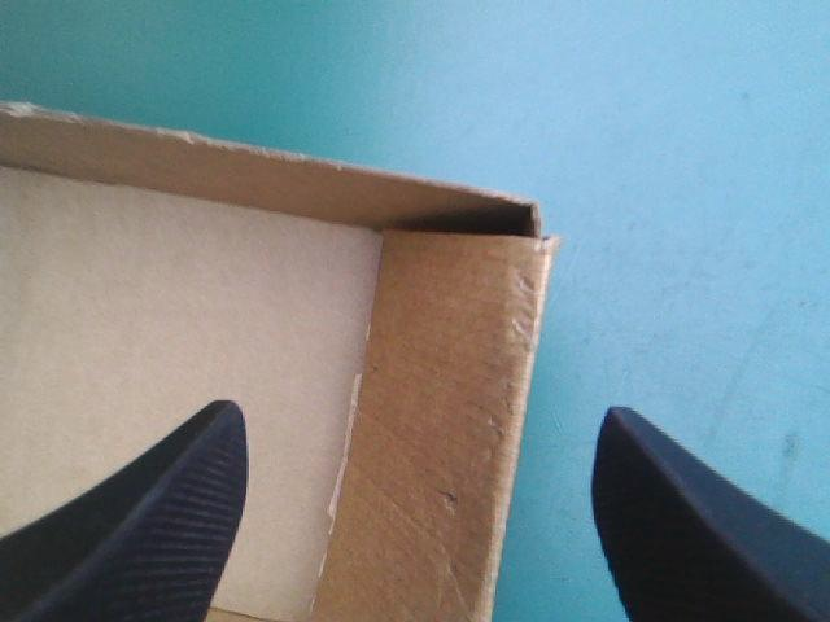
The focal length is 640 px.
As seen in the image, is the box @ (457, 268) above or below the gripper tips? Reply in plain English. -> The box @ (457, 268) appears above the gripper tips in the image.
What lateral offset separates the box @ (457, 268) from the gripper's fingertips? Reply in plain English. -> The lateral shift required before the jaws line up with the box @ (457, 268) is 1.3 cm right.
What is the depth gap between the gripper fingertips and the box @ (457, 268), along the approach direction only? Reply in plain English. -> Measured along the approach axis, the fingertips are short of the box @ (457, 268) by 9.9 cm.
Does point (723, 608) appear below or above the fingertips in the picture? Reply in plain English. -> Point (723, 608) appears below the fingertips in the picture.
